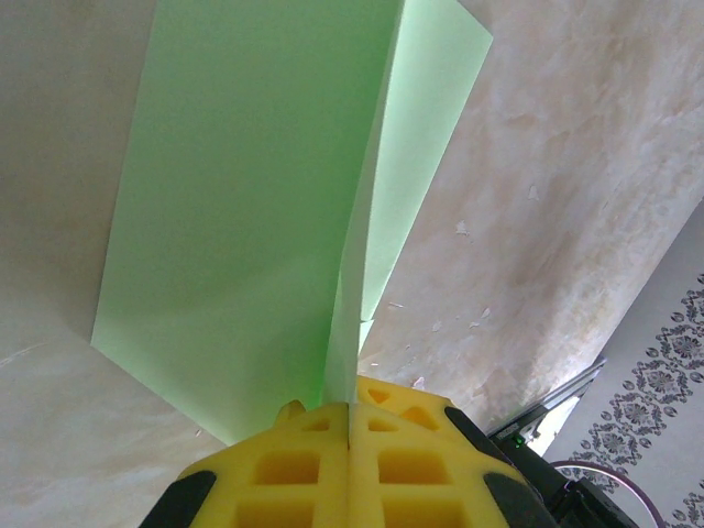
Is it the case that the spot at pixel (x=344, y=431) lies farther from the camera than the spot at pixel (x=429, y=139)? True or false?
False
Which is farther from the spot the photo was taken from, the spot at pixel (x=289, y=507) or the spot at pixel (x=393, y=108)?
The spot at pixel (x=393, y=108)
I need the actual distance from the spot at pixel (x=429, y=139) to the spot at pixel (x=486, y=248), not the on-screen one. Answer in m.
0.082 meters
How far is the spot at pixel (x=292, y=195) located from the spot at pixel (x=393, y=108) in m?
0.038 meters
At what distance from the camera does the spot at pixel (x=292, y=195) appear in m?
0.114 meters
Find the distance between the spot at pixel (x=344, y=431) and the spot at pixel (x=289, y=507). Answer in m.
0.020 meters
